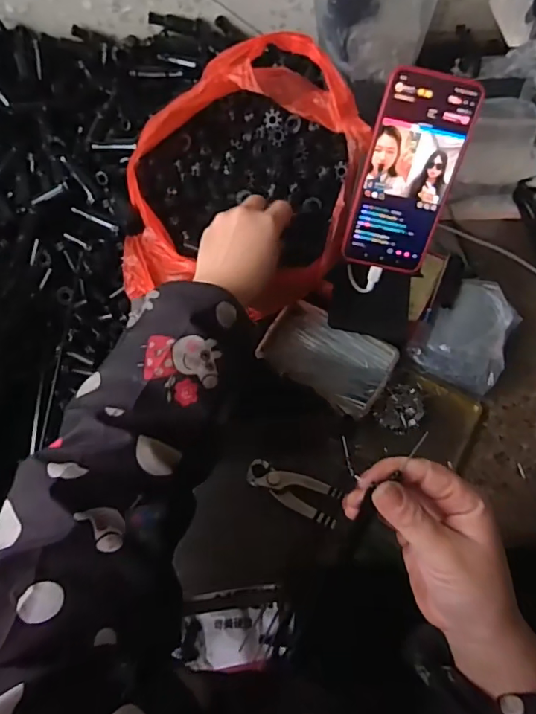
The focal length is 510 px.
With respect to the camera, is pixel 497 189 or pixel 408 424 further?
pixel 497 189

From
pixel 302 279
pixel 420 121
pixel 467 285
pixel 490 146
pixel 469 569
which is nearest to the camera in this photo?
pixel 469 569

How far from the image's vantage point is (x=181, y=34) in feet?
2.131

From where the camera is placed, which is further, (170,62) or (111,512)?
(170,62)

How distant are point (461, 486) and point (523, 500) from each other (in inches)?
9.75

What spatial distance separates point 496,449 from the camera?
20.08 inches

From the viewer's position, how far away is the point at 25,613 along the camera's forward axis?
249mm

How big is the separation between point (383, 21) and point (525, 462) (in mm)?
514

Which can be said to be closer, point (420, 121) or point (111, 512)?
point (111, 512)

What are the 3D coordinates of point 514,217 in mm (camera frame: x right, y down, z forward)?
(315, -178, 649)

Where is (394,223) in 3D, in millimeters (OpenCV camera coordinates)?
(115, -122, 463)

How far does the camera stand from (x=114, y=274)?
0.537 meters

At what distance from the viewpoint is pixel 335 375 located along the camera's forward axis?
522 millimetres

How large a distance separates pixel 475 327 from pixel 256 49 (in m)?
0.341

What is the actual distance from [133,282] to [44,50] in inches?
13.57

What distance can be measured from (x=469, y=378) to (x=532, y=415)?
0.084 m

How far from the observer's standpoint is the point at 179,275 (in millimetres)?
491

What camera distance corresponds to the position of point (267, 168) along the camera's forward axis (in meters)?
0.515

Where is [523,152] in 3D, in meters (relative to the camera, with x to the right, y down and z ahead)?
(0.330, -0.265, 0.657)

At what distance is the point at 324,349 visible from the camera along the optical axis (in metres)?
0.528

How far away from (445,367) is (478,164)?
279 mm

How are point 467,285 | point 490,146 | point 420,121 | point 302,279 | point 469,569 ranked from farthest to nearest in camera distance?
1. point 490,146
2. point 467,285
3. point 302,279
4. point 420,121
5. point 469,569

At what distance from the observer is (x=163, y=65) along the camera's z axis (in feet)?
2.103
